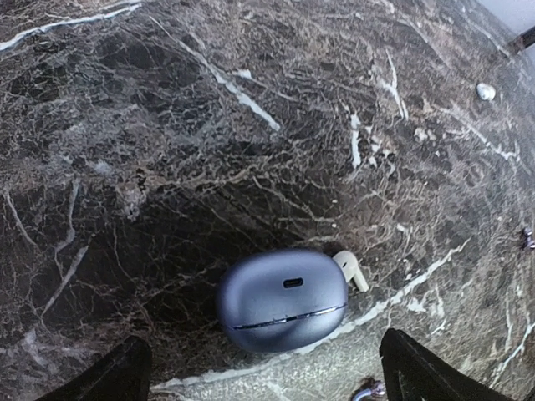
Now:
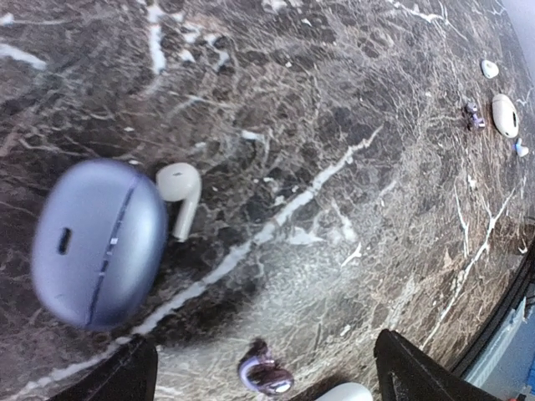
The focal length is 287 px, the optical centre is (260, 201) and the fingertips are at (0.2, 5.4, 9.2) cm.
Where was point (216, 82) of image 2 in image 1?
[387, 185]
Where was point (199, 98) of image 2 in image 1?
[377, 194]
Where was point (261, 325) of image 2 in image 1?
[376, 365]
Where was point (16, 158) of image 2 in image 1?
[245, 189]
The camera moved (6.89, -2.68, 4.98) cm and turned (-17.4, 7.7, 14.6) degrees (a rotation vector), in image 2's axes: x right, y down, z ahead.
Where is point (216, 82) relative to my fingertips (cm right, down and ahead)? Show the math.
Match in image 1: (387, 185)
Lens distortion: too large to triangulate
Depth ≈ 12.3 cm
Right of the camera ≈ -2.0 cm
Down from the camera ≈ -5.5 cm
From the fingertips = (right, down, depth) - fingertips = (-2.0, -5.5, 12.3) - (0.2, 5.4, 9.2) = (-2.2, -10.9, 3.1) cm
Between the fingers? no
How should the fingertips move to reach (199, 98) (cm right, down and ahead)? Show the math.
Match in image 1: (377, 194)
Lens distortion: too large to triangulate
Depth ≈ 12.1 cm
Right of the camera ≈ -2.7 cm
Down from the camera ≈ -4.6 cm
From the fingertips = (right, down, depth) - fingertips = (-2.7, -4.6, 12.1) - (0.2, 5.4, 9.2) = (-2.9, -10.0, 2.9) cm
Between the fingers? no
